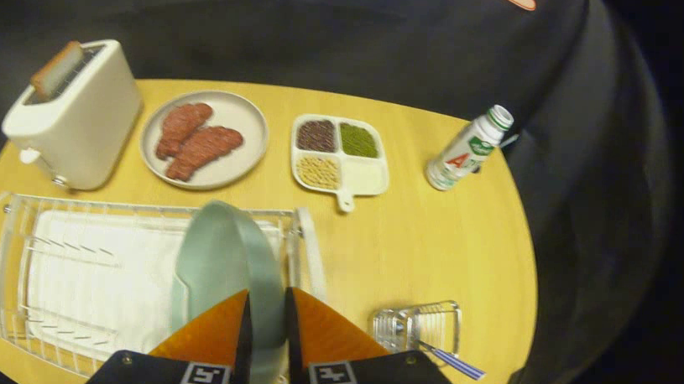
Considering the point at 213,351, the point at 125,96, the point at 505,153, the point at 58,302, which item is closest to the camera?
the point at 213,351

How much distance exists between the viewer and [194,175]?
1.122 ft

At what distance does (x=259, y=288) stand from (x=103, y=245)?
0.292 m

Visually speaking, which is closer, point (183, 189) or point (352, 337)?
point (352, 337)

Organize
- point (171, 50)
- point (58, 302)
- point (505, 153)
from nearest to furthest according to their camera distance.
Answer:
point (58, 302) → point (171, 50) → point (505, 153)

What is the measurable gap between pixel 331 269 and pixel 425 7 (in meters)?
0.601

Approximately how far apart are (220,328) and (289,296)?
0.045 meters

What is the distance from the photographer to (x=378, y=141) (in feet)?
1.559

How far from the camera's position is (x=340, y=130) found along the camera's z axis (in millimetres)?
465

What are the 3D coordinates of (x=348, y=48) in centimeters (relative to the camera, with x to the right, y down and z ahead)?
(3.4, -35.7, 52.8)

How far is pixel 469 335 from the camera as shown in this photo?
34.0 centimetres

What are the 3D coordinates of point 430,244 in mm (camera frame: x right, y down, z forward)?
(143, 92, 412)

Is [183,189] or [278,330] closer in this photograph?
[278,330]

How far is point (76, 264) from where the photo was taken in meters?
0.220

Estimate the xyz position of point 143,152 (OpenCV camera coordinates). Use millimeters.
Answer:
(-279, -66, 313)

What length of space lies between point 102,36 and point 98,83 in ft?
0.930

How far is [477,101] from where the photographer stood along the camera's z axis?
0.713 m

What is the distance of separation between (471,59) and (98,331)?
3.075 feet

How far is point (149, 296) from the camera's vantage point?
0.803ft

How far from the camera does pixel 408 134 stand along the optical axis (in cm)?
53.9

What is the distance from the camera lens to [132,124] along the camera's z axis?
1.165 ft

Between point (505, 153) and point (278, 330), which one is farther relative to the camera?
point (505, 153)

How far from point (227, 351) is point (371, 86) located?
0.681m
